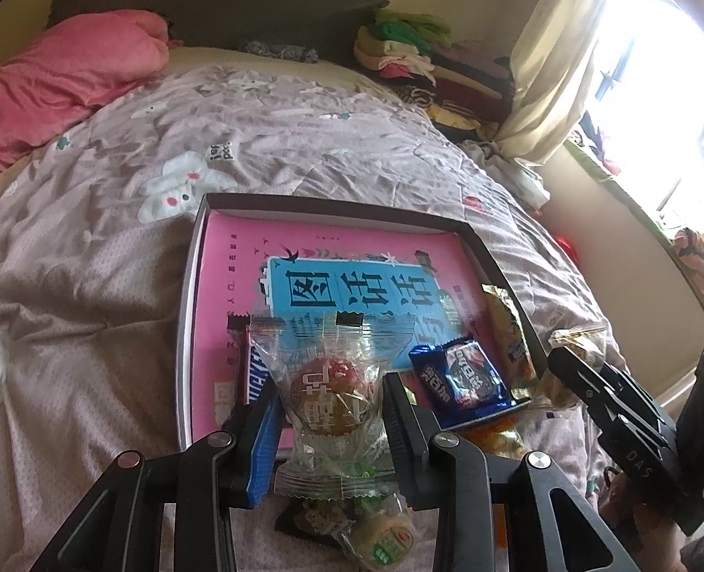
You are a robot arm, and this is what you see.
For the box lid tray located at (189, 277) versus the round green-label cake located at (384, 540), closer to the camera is the round green-label cake.
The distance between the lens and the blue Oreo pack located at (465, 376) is 21.3 centimetres.
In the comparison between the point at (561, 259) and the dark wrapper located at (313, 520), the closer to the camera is the dark wrapper located at (313, 520).
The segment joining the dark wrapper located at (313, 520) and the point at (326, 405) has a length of 9.6 centimetres.
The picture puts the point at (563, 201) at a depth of 145.5 centimetres.
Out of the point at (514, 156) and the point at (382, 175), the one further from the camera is the point at (514, 156).
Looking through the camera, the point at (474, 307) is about 30.4 centimetres away.
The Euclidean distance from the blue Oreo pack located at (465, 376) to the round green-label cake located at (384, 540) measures 12.9 centimetres.
